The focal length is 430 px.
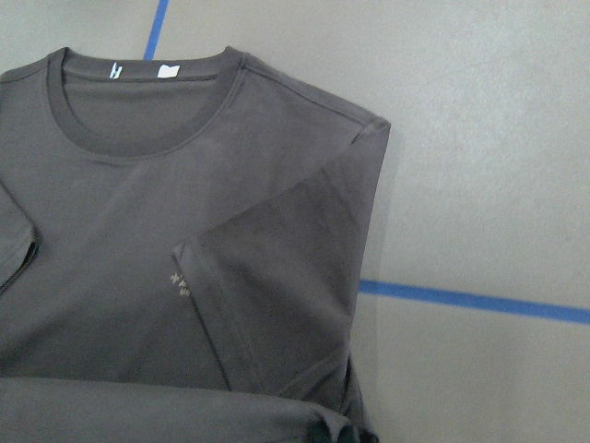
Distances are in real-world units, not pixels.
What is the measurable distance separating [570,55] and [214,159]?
0.303 metres

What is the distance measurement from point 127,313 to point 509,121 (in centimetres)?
33.7

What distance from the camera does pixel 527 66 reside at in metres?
0.346

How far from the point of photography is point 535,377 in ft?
0.925

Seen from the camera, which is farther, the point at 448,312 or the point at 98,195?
the point at 98,195

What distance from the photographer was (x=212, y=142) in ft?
1.211

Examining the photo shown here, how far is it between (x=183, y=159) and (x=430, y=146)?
0.206 metres

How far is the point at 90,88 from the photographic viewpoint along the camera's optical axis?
0.407 metres

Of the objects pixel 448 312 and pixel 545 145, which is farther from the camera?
pixel 545 145

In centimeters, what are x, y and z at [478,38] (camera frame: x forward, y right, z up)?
(36.0, 15.4, 15.4)

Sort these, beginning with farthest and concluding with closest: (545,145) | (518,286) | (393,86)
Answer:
(393,86) > (545,145) > (518,286)

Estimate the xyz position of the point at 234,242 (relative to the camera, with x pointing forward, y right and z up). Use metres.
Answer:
(0.340, -0.049, -0.018)

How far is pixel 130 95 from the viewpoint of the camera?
0.397 meters

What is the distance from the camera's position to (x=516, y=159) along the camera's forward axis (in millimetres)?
325

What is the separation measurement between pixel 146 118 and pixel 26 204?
0.429ft

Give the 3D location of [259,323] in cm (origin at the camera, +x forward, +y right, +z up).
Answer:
(31.9, -2.7, -7.7)

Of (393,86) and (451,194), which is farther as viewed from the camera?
(393,86)

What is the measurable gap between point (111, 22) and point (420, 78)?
12.18 inches

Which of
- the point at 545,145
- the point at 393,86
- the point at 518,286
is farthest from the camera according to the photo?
the point at 393,86

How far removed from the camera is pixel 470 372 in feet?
0.948

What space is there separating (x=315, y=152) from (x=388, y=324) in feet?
0.474

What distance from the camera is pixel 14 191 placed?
38.6 centimetres

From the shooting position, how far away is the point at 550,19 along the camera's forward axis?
13.95 inches
